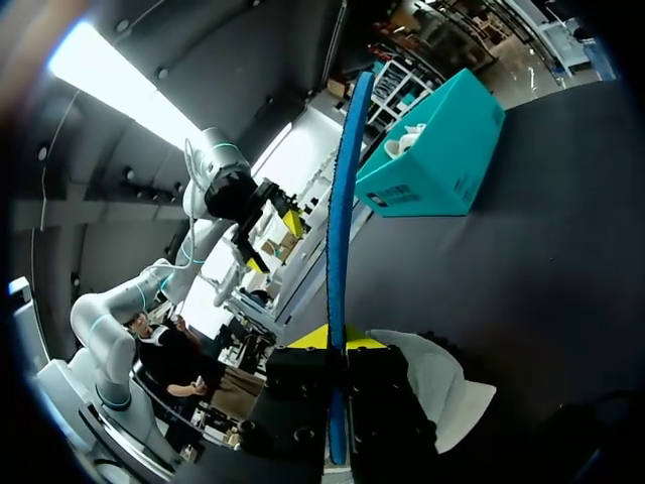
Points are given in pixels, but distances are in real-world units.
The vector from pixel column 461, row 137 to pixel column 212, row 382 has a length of 1621 mm.
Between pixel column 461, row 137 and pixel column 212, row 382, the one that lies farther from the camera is pixel column 212, row 382.
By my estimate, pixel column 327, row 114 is 4332 mm from the camera.
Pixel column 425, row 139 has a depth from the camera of 253 mm.
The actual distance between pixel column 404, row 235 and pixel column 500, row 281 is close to 276 mm.
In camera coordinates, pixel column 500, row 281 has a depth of 176 mm.
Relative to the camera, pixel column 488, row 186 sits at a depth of 268 mm.
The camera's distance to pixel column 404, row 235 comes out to 443 mm.
